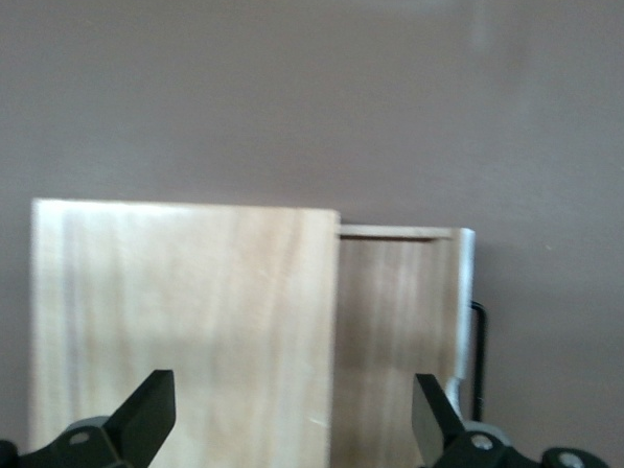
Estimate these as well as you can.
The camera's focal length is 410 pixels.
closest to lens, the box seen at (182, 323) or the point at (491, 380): box seen at (182, 323)
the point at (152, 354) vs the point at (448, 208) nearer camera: point at (152, 354)
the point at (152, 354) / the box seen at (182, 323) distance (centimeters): 3.8
